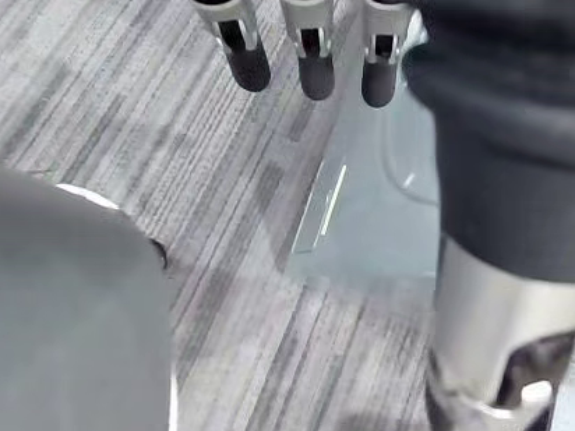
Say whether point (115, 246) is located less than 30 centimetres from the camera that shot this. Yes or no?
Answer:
yes
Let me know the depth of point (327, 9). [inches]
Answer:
5.3 inches
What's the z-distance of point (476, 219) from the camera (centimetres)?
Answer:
6.8 centimetres
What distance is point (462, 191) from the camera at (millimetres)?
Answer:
68 millimetres
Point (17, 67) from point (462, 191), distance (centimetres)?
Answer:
63.9 centimetres
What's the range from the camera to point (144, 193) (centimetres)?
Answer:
58.4 centimetres
